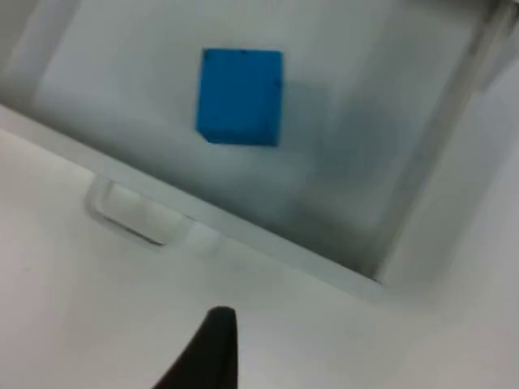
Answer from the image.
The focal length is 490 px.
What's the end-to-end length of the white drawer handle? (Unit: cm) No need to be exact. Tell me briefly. About 7 centimeters, I think.
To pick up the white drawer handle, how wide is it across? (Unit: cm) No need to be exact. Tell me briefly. 3 centimeters wide.
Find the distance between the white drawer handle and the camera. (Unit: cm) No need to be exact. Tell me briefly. Somewhere near 35 centimeters.
